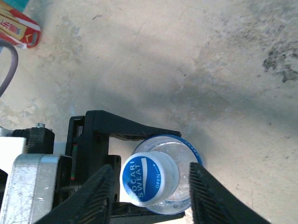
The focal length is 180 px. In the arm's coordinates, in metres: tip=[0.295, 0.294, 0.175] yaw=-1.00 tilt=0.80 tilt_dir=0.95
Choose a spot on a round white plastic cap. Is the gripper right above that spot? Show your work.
Round white plastic cap: pixel (150, 179)
Spot straight below the gripper: (152, 173)
Offset right in the picture ~ -0.002 m
Offset up in the picture ~ -0.003 m
Picture right, in the arm's axes = (cos(yaw), sin(yaw)) = (cos(-1.00), sin(-1.00)) = (0.540, -0.841)
Picture up, in the arm's axes = (-sin(yaw), cos(yaw)) = (0.841, 0.540)
Move = offset right * picture right + offset up * picture up = -0.002 * (0.540, -0.841) + (-0.003) * (0.841, 0.540) = (-0.004, 0.000) m
Target = tip + move = (0.295, 0.294) + (-0.004, 0.000) = (0.291, 0.294) m
Distance to move = sqrt((-0.004)**2 + 0.000**2) = 0.004 m
Lined up (within 0.02 m)? 0.004 < 0.02, so yes
